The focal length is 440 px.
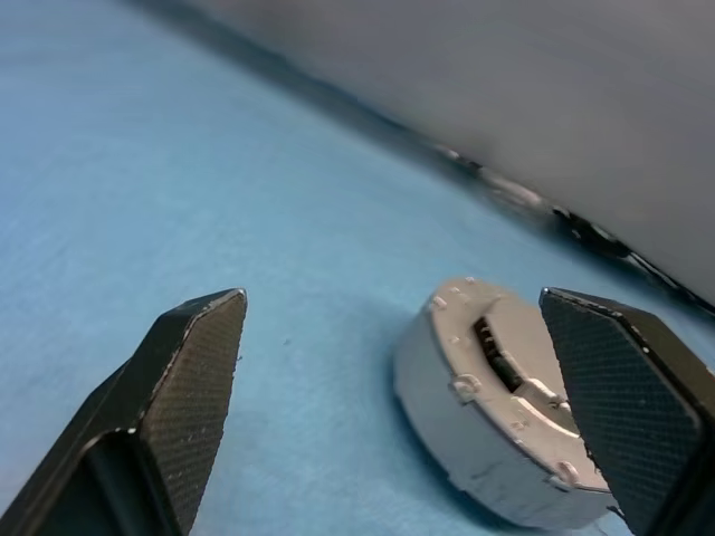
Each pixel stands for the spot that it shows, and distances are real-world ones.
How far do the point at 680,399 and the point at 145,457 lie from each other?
0.245 ft

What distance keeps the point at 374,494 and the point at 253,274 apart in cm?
12.4

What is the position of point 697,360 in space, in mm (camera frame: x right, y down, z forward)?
(53, 13, 66)

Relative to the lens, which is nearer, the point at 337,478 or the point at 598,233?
the point at 337,478

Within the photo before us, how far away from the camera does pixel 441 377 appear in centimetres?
17.0

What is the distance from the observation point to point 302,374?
0.648 feet

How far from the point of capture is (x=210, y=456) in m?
0.081

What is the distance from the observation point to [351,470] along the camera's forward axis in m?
0.174

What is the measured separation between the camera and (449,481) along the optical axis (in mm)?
192

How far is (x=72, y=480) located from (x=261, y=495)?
110 mm

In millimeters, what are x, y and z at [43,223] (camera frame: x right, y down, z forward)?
(-139, -22, 191)

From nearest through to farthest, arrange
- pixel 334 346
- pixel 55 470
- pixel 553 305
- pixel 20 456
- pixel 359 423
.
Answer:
pixel 55 470 → pixel 553 305 → pixel 20 456 → pixel 359 423 → pixel 334 346

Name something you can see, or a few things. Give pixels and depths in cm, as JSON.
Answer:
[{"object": "puck", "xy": [492, 418], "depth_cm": 15.4}]

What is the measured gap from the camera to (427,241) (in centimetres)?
37.1

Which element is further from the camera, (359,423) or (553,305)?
(359,423)

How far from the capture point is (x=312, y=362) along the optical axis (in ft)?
0.677

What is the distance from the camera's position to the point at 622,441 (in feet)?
0.237

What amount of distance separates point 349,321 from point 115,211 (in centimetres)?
13.3
